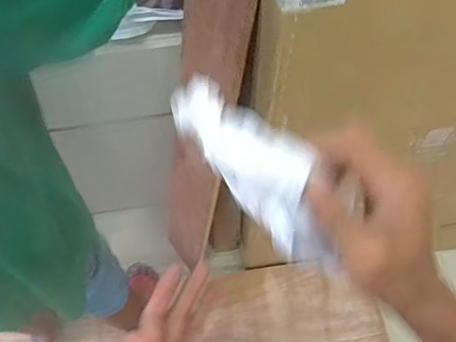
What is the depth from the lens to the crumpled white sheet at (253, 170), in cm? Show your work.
Opposite edges: (185, 85), (335, 266)
Physical size across the line of sight: about 15.7 cm
Size in the image = sqrt((335 - 185)^2 + (266 - 85)^2) = 235 px
Focal length: about 500 px
Distance = focal length * physical size / size in the image = 500 * 15.7 / 235 = 33.4 cm
